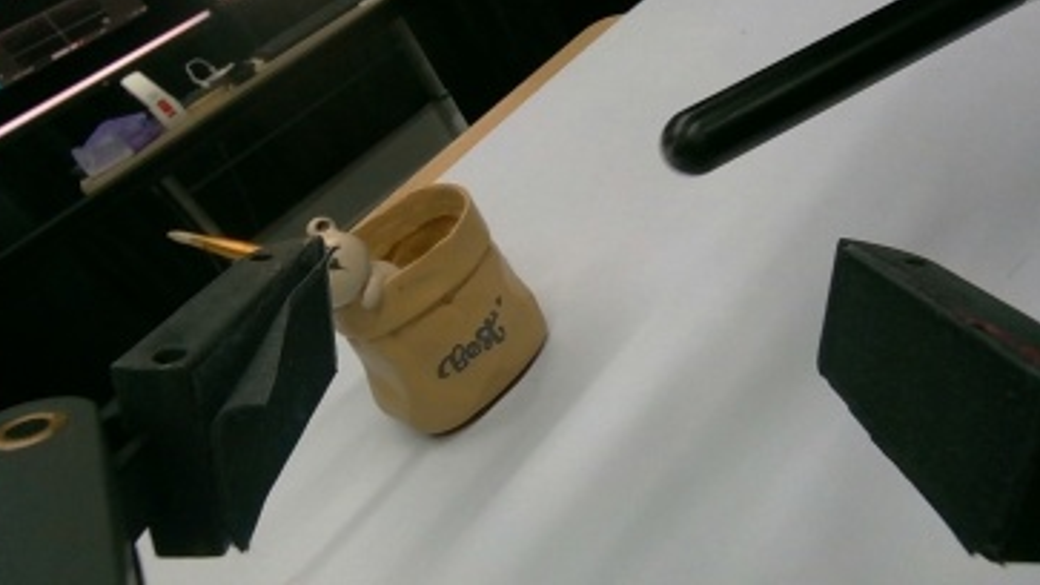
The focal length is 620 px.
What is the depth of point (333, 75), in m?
1.750
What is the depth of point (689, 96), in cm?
40.9
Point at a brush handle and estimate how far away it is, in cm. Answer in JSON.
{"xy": [840, 55], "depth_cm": 11.0}
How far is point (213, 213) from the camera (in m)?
1.621
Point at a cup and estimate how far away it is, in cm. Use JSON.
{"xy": [448, 314], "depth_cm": 24.2}
